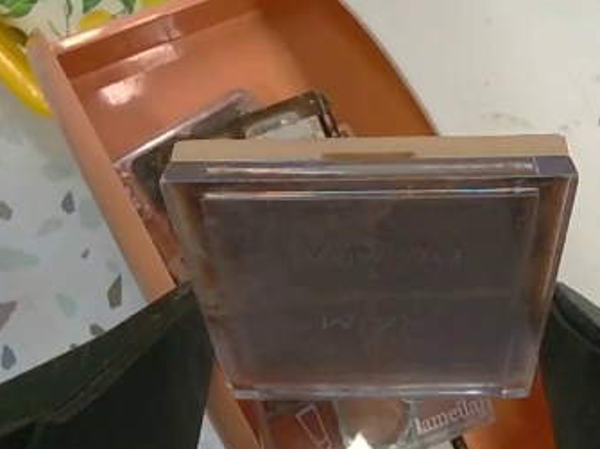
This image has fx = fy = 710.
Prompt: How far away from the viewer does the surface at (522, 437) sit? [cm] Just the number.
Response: 23.4

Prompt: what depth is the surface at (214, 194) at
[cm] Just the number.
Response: 11.5

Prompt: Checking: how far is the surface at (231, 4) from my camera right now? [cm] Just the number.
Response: 22.3

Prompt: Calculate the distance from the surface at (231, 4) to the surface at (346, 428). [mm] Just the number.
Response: 133

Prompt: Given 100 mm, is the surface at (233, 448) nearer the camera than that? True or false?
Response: false

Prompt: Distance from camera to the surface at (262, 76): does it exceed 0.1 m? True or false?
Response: true

